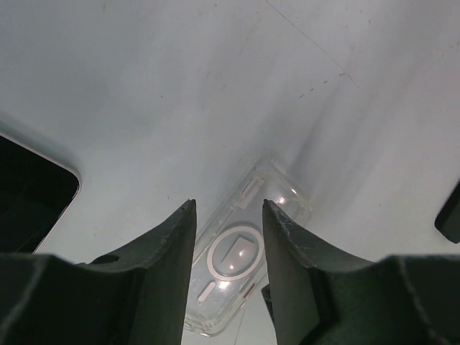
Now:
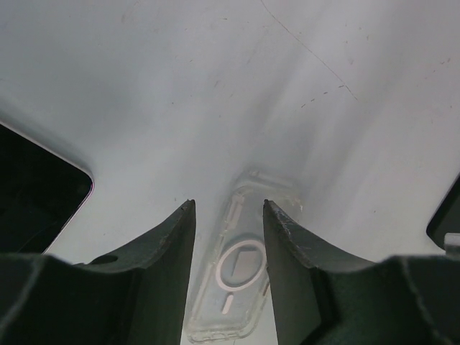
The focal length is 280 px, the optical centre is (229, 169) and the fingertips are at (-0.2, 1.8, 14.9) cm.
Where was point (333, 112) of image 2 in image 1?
[333, 102]
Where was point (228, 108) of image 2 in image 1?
[221, 100]
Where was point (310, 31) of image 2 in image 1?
[307, 16]
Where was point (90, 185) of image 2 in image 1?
[78, 184]
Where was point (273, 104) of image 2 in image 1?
[269, 95]
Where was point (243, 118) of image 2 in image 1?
[237, 111]
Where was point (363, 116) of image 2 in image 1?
[366, 105]
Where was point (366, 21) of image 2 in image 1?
[367, 4]
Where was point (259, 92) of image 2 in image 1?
[253, 82]
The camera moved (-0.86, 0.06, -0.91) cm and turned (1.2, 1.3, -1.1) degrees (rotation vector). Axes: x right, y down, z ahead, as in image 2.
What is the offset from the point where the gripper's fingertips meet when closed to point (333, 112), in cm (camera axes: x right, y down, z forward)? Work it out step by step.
Same point in image 1: (333, 102)
Lens distortion: small
Without the rotation = (333, 102) rotated by (-1.2, -1.3, 1.1) degrees = (327, 111)
Disparity in x = 327 − 333 = -6 px, too small to triangulate
Depth by eye ≈ 25.6 cm
Right of the camera = (x − centre x) × depth ÷ focal length = (333 − 229) × 25.6 ÷ 280 = 9.5 cm
Down from the camera = (y − centre y) × depth ÷ focal length = (112 − 169) × 25.6 ÷ 280 = -5.2 cm
Offset = (right, down, depth) − fingertips = (9.5, -5.2, 25.6) − (-0.2, 1.8, 14.9) = (9.7, -7.0, 10.7) cm
Between the fingers? no
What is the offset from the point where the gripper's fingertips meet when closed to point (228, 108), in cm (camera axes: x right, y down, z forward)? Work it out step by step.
Same point in image 1: (221, 100)
Lens distortion: small
Without the rotation = (221, 100) rotated by (-1.2, -1.3, 1.1) degrees = (216, 106)
Disparity in x = 216 − 228 = -12 px
Pixels from centre = 216 − 229 = -13 px
Depth = (focal length × move right − pixels from centre × move ahead) ÷ disparity = (280 × (-0.86) − (-13) × (-0.91)) ÷ (-12) = (-240.8 − 11.83) ÷ (-12) = -252.63 ÷ (-12) = 21.1 cm
Right of the camera = (x − centre x) × depth ÷ focal length = (228 − 229) × 21.1 ÷ 280 = -0.1 cm
Down from the camera = (y − centre y) × depth ÷ focal length = (108 − 169) × 21.1 ÷ 280 = -4.6 cm
Offset = (right, down, depth) − fingertips = (-0.1, -4.6, 21.1) − (-0.2, 1.8, 14.9) = (0.1, -6.4, 6.2) cm
Between the fingers? no
